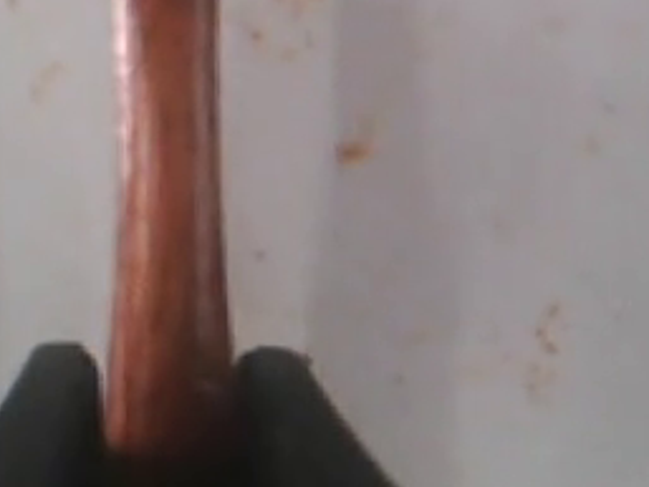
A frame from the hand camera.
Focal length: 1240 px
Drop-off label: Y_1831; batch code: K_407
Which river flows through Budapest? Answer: The Danube
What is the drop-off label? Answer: Y_1831
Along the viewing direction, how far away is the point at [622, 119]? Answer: 6 inches, roughly.
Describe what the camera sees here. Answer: A long, glossy reddish-brown rod-like object runs from the top of the view down between two dark gripper fingers. Behind it is a pale grey-white surface with scattered brownish spots and a slightly darker band.
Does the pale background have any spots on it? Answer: Yes, there are several small brownish spots on it.
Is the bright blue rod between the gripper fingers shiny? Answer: The rod is reddish-brown, not blue; it looks shiny.
